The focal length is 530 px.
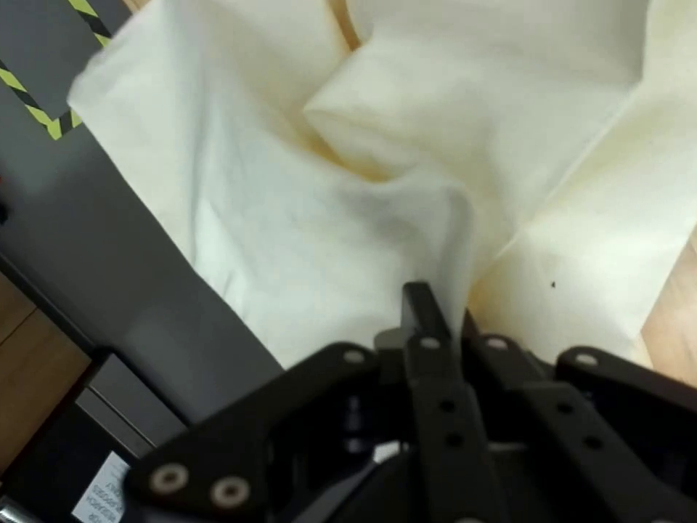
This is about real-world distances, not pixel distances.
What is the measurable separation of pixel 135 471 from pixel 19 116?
6.877ft

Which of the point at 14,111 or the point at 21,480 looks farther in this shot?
the point at 21,480

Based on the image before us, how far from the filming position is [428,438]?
0.287ft

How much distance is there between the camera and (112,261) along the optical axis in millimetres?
2166

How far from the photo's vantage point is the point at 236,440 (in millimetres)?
91

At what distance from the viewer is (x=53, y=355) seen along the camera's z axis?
2.367 metres

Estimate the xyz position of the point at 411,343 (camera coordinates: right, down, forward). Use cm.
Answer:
(1.5, 2.0, 12.7)

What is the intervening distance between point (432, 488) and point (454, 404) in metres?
0.025

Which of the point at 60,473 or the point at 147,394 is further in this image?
the point at 147,394

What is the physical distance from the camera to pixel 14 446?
2.120 metres

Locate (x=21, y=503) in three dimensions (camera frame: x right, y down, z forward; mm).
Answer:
(-1269, 938, 2044)

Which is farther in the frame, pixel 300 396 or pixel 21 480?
pixel 21 480

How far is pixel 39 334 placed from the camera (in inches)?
91.99

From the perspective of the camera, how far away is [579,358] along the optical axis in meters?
0.121

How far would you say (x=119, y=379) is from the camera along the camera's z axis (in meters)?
2.588

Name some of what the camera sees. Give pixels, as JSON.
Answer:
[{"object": "bag", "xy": [279, 240]}]

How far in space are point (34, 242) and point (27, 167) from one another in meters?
0.404

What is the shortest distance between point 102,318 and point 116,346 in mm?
197
